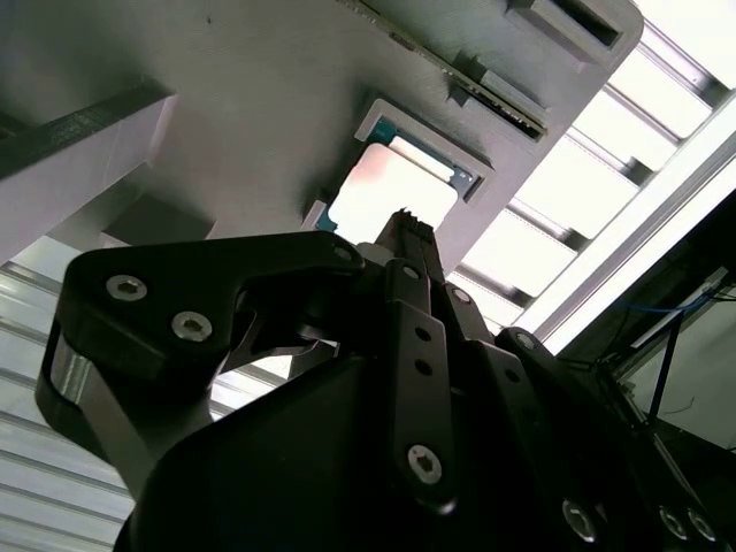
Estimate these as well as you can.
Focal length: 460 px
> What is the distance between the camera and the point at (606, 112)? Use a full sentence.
Judging by eye, the point at (606, 112) is 187 millimetres from the camera.
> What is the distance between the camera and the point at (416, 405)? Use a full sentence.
Judging by eye, the point at (416, 405) is 75 millimetres from the camera.
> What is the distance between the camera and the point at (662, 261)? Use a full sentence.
Judging by eye, the point at (662, 261) is 1081 millimetres from the camera.
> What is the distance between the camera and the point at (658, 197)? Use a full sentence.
Judging by eye, the point at (658, 197) is 207 millimetres from the camera.
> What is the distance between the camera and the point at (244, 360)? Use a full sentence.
Judging by eye, the point at (244, 360) is 108 millimetres from the camera.
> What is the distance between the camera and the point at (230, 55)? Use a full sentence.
Judging by eye, the point at (230, 55) is 168 millimetres from the camera.
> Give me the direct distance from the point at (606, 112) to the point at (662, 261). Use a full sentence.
The real-world distance between the point at (606, 112) and the point at (662, 261) is approximately 1085 millimetres.
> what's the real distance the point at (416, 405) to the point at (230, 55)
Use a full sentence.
From the point at (416, 405) to the point at (230, 55) it is 151 millimetres.
